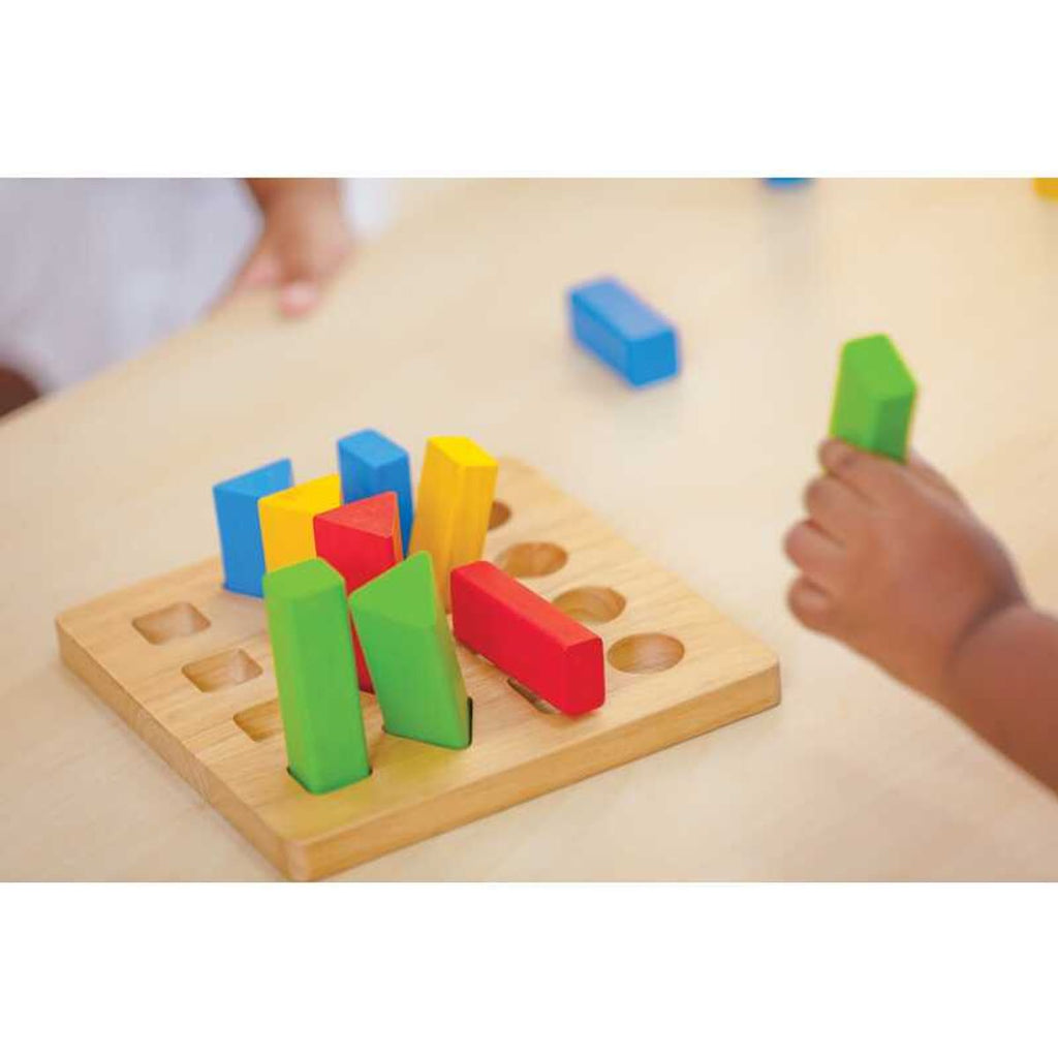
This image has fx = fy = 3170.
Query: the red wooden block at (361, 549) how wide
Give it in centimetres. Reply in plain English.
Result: My estimate is 2.9 centimetres.
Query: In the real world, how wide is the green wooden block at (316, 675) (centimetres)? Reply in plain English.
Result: Approximately 2.6 centimetres.
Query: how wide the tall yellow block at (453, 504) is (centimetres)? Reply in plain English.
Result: Roughly 2.6 centimetres.
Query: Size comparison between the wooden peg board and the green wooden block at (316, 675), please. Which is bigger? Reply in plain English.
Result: The wooden peg board is physically larger.
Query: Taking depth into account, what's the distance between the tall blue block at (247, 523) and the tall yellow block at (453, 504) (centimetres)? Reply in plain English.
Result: 7.8 centimetres
